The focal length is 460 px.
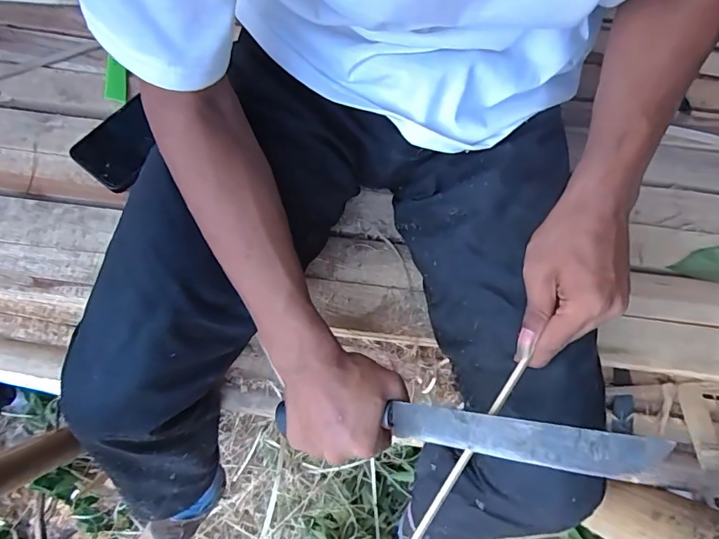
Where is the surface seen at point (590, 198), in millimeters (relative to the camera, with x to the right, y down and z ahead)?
(160, -50, 326)

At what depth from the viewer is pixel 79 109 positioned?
0.52 m

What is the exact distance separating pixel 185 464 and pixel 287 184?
1.114ft

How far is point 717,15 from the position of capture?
12.77 inches

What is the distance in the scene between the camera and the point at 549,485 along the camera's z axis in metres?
0.39

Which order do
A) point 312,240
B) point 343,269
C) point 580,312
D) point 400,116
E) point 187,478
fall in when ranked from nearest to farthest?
1. point 580,312
2. point 400,116
3. point 312,240
4. point 343,269
5. point 187,478

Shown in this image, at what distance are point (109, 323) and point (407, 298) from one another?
0.915 ft

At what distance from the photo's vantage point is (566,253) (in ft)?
1.08

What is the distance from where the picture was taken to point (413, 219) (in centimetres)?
45.8

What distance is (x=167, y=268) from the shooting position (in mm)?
366

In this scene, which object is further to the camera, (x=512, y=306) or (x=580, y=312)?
(x=512, y=306)

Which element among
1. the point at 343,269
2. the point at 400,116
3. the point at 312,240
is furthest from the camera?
the point at 343,269

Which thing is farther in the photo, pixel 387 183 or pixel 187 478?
pixel 187 478

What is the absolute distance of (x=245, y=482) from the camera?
1043mm

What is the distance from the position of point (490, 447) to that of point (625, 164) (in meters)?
0.22

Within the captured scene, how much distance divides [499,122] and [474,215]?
8.3 cm

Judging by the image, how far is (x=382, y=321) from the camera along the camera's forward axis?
47.0 cm

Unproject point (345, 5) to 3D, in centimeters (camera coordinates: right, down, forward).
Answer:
(-1.0, -17.6, 29.6)

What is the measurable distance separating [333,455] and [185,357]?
0.15 metres

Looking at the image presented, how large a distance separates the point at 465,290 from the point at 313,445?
18.6 centimetres

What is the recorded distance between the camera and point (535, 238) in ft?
1.15

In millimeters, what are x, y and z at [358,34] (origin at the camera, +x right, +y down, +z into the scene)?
(-1, -186, 353)

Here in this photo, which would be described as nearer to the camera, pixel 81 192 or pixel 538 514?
pixel 538 514
